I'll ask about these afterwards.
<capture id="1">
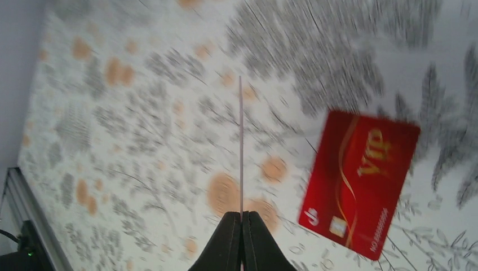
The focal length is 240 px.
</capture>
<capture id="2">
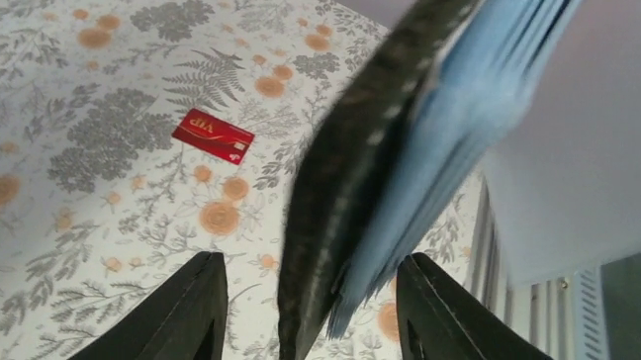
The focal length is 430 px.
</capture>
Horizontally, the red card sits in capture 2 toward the left.
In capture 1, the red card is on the right.
